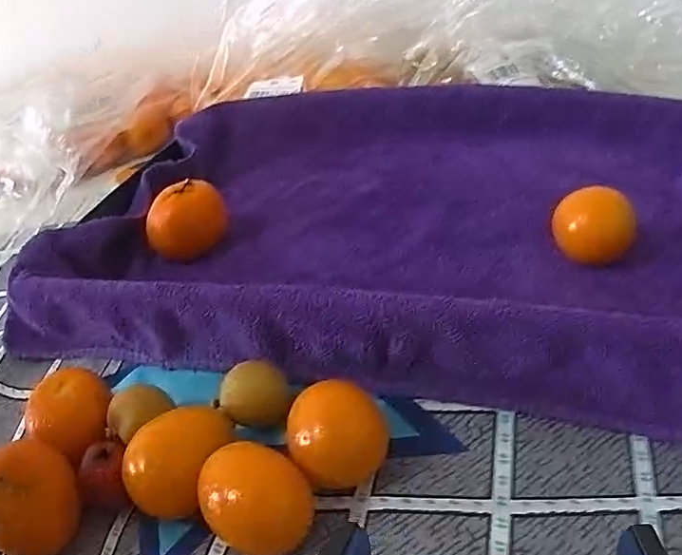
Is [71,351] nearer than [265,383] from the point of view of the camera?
No

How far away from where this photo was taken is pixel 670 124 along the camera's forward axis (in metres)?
0.282

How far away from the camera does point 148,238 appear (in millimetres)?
285

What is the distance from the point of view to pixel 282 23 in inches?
17.59

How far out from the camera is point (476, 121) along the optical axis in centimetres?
33.3

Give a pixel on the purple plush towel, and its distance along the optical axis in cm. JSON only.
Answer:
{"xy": [445, 274], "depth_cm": 23.9}

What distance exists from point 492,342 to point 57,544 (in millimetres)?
157

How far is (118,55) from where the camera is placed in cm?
55.4

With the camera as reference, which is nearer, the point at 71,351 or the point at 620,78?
the point at 71,351

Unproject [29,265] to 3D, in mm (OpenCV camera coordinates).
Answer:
(-158, -13, 266)

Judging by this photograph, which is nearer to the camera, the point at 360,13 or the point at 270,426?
the point at 270,426

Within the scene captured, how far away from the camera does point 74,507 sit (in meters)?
0.172

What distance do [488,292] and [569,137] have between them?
0.464 feet

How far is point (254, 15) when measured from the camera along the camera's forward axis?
451 mm

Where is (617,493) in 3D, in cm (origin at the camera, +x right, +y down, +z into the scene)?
(7.7, 6.1, 14.4)

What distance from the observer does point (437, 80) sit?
370mm

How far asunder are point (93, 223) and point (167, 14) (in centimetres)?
32.4

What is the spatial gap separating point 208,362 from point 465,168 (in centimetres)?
17.5
